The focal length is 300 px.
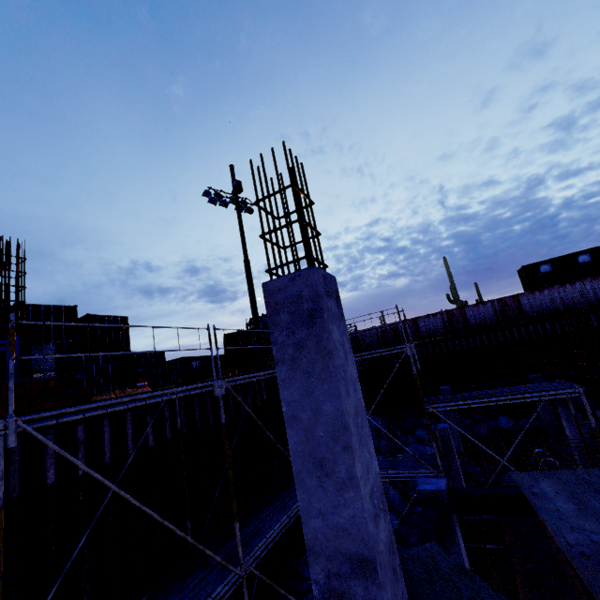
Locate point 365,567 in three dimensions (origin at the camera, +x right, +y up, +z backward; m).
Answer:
(0.51, -2.10, -2.35)

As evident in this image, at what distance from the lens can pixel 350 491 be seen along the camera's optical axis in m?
2.46

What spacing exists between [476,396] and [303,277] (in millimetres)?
9178

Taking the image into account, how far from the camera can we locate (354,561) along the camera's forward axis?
7.84 ft

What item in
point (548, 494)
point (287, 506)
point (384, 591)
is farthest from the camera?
point (287, 506)

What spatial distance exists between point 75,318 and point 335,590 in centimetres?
1772

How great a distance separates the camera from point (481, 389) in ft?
62.9

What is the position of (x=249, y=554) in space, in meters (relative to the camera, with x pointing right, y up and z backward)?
(-1.13, -5.75, -6.77)

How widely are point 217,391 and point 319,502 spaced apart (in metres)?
5.08

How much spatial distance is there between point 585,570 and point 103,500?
7.91 metres

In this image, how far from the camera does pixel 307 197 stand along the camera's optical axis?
337 centimetres

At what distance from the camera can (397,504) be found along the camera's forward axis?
13.4 m

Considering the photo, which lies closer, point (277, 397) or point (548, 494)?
point (548, 494)

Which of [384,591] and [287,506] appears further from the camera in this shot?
[287,506]

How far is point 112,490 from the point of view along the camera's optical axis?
6.05 m

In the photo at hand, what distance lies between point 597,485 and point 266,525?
7.45 metres

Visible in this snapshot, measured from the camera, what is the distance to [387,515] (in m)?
2.82

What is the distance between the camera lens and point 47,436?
17.8 ft

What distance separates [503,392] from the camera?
920cm

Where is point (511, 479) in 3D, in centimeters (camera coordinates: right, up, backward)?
(1054, -895, -1495)

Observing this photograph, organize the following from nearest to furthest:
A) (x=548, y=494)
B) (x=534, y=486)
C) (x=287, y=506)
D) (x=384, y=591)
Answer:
(x=384, y=591)
(x=548, y=494)
(x=534, y=486)
(x=287, y=506)

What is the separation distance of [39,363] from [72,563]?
371 inches

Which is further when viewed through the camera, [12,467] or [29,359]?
[29,359]
